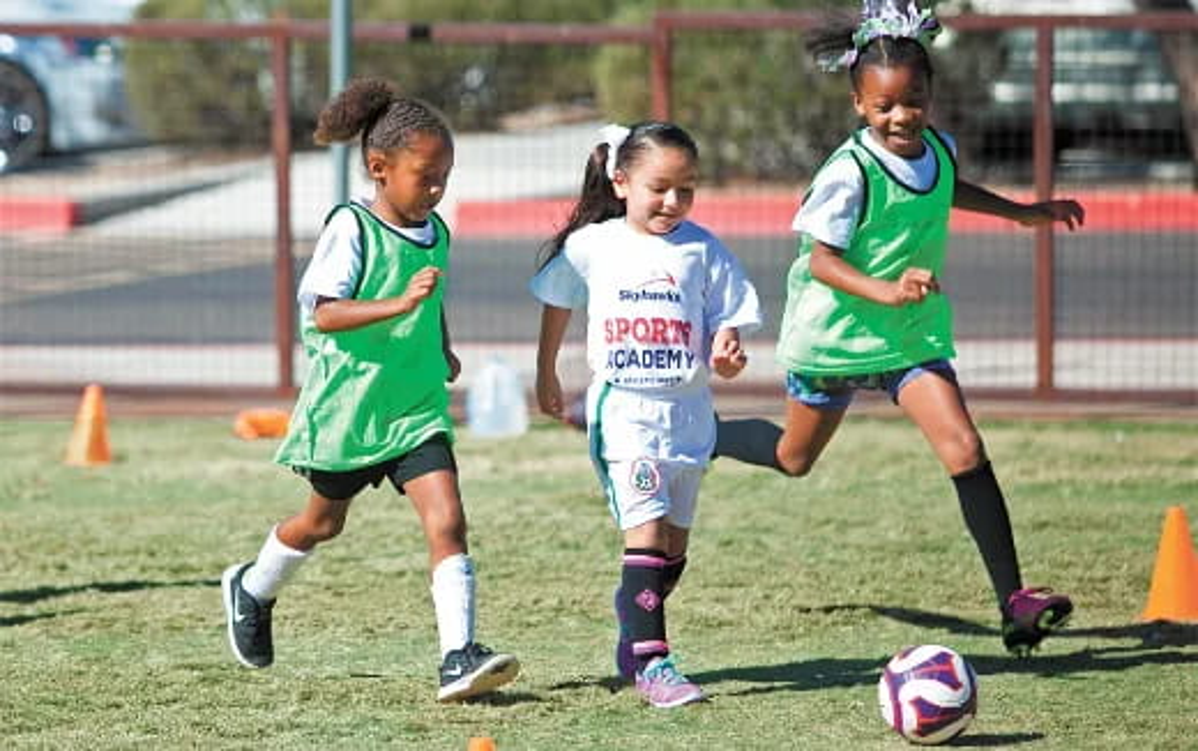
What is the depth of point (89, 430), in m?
22.703
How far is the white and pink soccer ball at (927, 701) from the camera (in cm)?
1268.7
